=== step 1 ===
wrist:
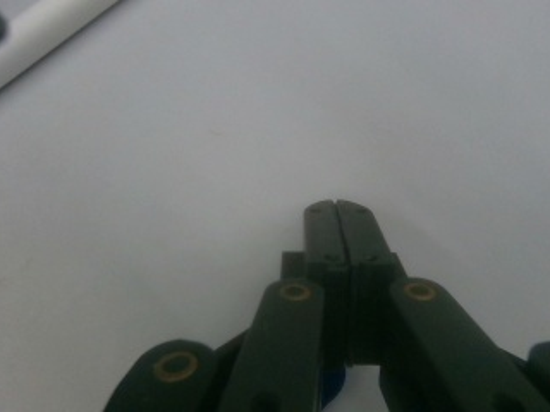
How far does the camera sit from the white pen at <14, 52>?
That's 139 millimeters.

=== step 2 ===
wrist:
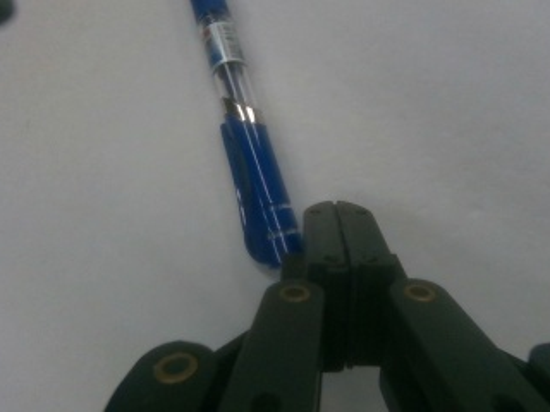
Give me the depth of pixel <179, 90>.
About 132 millimeters.

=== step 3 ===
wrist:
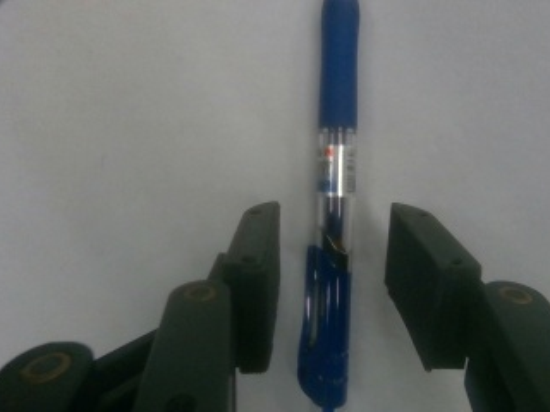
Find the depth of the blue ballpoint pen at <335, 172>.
The depth is 115 millimeters.

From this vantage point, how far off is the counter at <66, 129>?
Somewhere near 126 millimeters.

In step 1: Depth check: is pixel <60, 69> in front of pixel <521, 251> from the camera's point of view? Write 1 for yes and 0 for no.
0

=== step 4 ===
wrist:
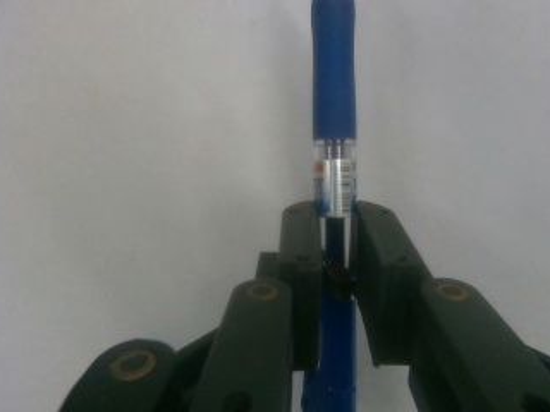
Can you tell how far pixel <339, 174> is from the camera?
Its depth is about 85 millimeters.

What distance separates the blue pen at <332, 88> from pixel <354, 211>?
Estimated: 29 millimeters.

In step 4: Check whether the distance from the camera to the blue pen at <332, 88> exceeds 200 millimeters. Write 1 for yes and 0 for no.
0

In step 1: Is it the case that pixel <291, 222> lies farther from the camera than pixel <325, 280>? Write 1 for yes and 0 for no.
1

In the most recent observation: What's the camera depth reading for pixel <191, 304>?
About 138 millimeters.

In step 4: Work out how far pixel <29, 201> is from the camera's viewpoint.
The depth is 144 millimeters.

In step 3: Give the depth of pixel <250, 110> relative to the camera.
122 millimeters.

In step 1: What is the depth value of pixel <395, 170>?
About 120 millimeters from the camera.

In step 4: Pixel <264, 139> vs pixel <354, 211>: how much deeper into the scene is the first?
Roughly 48 millimeters farther from the camera.

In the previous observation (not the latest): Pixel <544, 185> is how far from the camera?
It's 117 millimeters away.

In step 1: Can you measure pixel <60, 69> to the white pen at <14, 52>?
About 18 millimeters.

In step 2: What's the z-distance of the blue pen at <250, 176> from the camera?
Around 116 millimeters.

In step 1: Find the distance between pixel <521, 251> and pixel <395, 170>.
Best guess: 46 millimeters.

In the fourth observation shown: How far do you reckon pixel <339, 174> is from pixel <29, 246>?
I get 123 millimeters.

